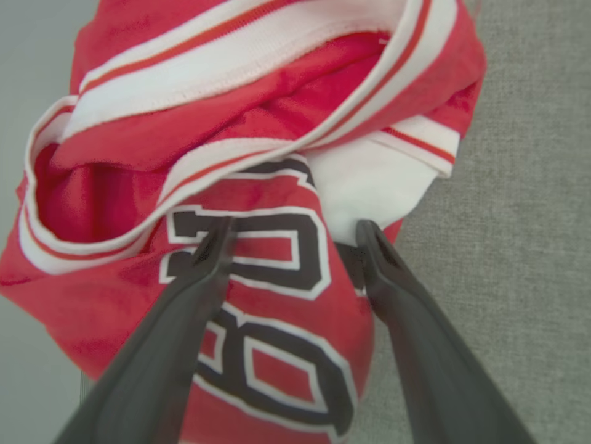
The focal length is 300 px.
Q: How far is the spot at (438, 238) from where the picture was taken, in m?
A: 0.12
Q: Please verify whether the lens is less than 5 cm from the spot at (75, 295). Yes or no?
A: no
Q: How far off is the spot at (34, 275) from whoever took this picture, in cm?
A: 10
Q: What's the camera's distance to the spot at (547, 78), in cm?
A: 11
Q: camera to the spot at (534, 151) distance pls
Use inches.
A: 4
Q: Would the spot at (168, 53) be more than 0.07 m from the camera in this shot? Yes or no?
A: yes
